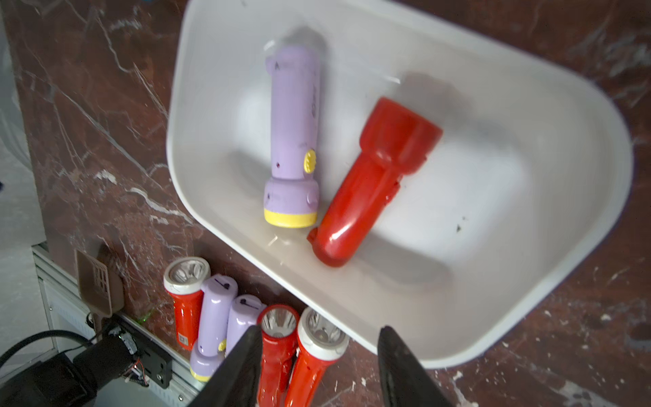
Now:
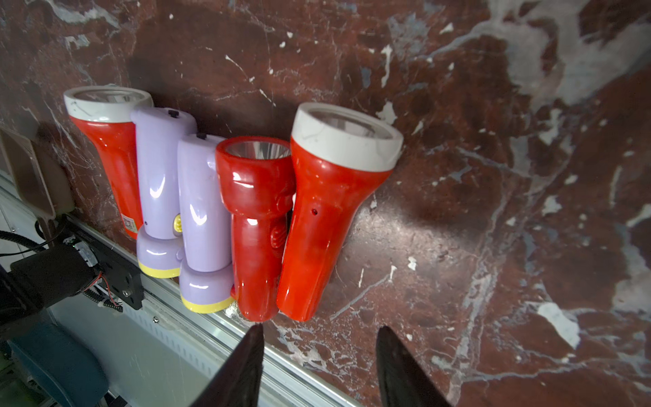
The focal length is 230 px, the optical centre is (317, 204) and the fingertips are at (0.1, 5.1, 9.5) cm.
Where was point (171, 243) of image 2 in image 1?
[214, 359]
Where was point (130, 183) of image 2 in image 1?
[192, 320]
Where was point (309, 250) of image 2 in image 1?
[302, 385]
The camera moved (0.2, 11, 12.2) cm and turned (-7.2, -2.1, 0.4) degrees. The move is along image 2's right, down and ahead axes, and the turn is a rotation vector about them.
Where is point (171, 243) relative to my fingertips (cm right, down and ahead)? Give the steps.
Match in image 1: (214, 359)
Lens distortion: small, but non-square pixels can throw off triangulation
Depth by eye ~ 18.0 cm
Right of the camera ~ -11.5 cm
Down from the camera ~ 2.9 cm
From the fingertips = (right, down, depth) - fingertips = (-11.5, 2.9, 18.0) - (0.1, 5.1, 9.5) = (-11.6, -2.2, 8.5) cm
Is that point where the fingertips would close? no
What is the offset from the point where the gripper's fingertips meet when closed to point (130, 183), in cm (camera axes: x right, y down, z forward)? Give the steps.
Match in image 1: (192, 320)
Lens distortion: small, but non-square pixels can throw off triangulation
Depth by eye ~ 17.9 cm
Right of the camera = (x - centre x) * depth / focal length = (130 - 317) * 17.9 / 230 = -14.6 cm
Down from the camera = (y - centre y) * depth / focal length = (183 - 204) * 17.9 / 230 = -1.6 cm
From the fingertips = (right, down, depth) - fingertips = (-14.6, -1.6, 17.9) - (0.1, 5.1, 9.5) = (-14.7, -6.7, 8.4) cm
Is that point where the fingertips would close? no
